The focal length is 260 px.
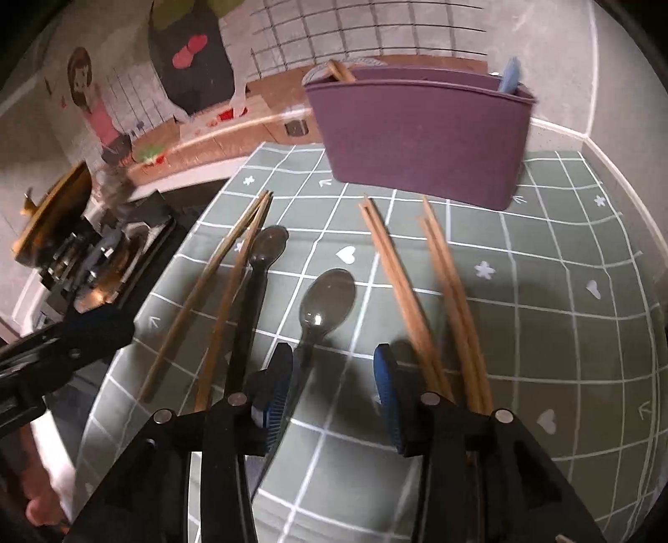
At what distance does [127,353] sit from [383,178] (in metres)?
0.283

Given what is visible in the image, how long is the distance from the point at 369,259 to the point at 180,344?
0.518 ft

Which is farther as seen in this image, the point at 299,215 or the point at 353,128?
the point at 299,215

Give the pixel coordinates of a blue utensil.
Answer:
(512, 75)

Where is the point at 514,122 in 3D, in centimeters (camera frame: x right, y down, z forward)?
(12.3, -10.9, 11.6)

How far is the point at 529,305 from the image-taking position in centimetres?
12.9

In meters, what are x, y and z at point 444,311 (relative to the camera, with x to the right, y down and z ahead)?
(0.066, 0.017, 0.143)

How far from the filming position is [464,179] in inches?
7.00

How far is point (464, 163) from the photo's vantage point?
0.542 ft

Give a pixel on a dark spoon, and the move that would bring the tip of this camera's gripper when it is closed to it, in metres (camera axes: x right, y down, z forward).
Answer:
(323, 307), offset (-0.007, -0.022, 0.032)

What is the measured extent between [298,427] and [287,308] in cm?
7.8

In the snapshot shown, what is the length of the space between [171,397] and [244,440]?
0.415 ft

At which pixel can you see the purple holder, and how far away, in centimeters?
(421, 133), 16.3 centimeters

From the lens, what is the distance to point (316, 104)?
0.179 meters

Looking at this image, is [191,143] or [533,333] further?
[191,143]

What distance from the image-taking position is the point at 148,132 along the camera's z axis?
359 mm

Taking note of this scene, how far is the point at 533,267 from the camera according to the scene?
14.3 cm

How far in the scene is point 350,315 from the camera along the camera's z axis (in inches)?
6.15

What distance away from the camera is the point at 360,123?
17.9cm

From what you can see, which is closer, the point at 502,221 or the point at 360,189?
the point at 502,221
